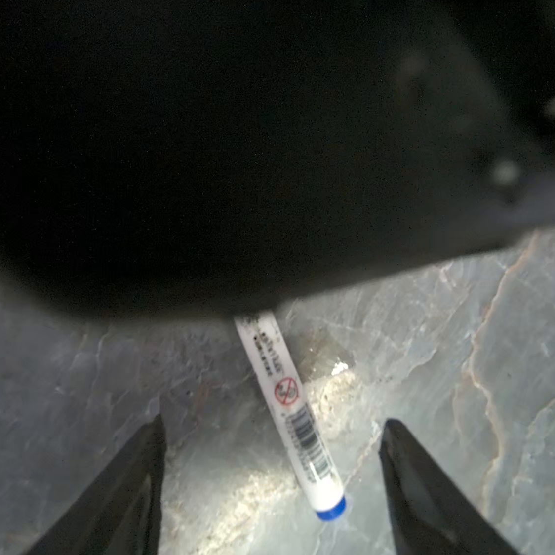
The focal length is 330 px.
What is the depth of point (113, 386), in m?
0.116
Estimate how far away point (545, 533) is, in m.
0.148
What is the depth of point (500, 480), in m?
0.145
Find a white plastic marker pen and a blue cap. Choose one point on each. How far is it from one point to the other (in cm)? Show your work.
White plastic marker pen: pixel (260, 334), depth ~ 12.7 cm
Blue cap: pixel (330, 514), depth ~ 12.6 cm
Gap in the image plane ~ 6.9 cm
Depth gap = 12.7 - 12.6 = 0.1 cm
Distance = sqrt(gap in the image plane**2 + depth gap**2) = sqrt(6.9**2 + 0.1**2) = 6.9 cm
